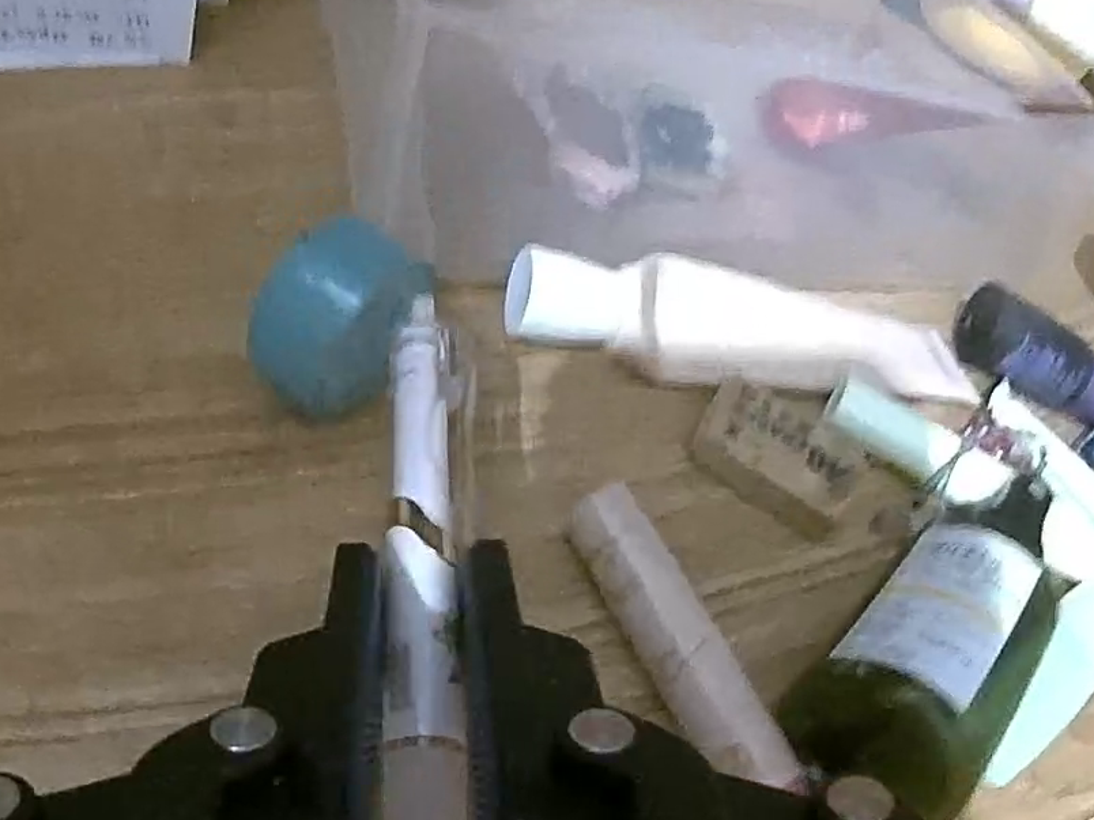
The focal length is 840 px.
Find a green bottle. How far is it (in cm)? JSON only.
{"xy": [921, 650], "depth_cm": 11.4}
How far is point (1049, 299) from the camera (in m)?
0.26
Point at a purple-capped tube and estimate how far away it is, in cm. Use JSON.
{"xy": [1051, 355], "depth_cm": 20.3}
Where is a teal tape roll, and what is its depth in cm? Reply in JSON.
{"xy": [321, 313], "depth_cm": 14.9}
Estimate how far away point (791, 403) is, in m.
0.20
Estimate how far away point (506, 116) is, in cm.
16.4
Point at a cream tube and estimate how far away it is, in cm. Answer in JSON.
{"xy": [713, 317], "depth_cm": 20.1}
